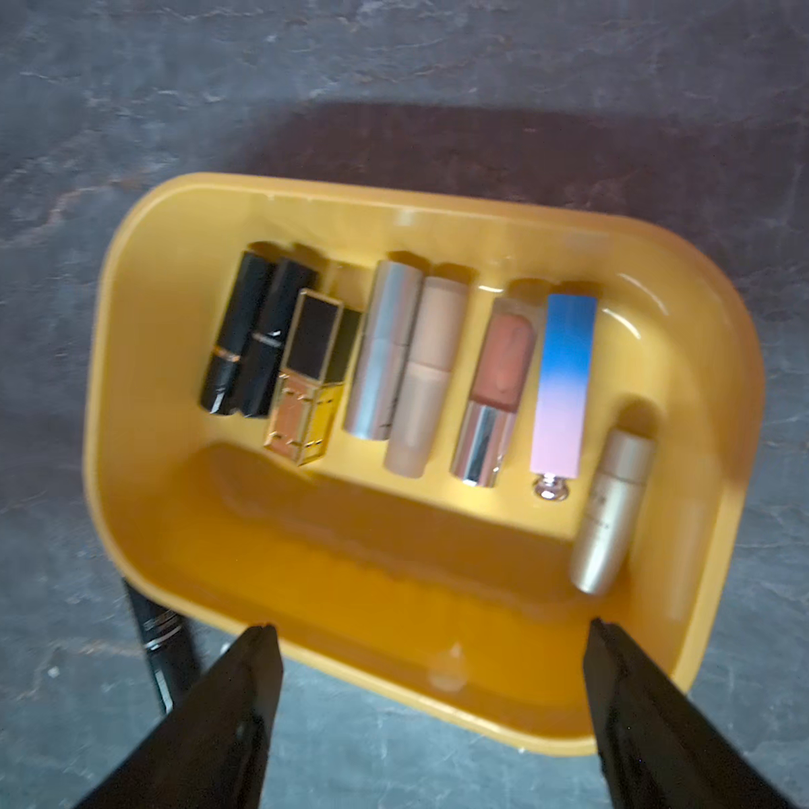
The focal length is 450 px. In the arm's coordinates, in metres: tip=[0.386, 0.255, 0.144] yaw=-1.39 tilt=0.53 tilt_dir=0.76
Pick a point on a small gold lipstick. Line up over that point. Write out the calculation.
Small gold lipstick: at (607, 512)
Going straight down, the gripper lands at: (511, 504)
Offset right in the image: about 0.042 m
Offset up in the image: about 0.005 m
Image right, in the arm's axes = (cos(yaw), sin(yaw)) = (cos(-1.39), sin(-1.39)) = (0.180, -0.984)
Image up, in the arm's axes = (-sin(yaw), cos(yaw)) = (0.984, 0.180)
Move = offset right * image right + offset up * image up = 0.042 * (0.180, -0.984) + 0.005 * (0.984, 0.180) = (0.012, -0.040) m
Target = tip + move = (0.386, 0.255) + (0.012, -0.040) = (0.398, 0.215) m
Length of the move = sqrt(0.012^2 + (-0.040)^2) = 0.042 m
Already lined up (within 0.02 m)? 0.042 >= 0.02, so no
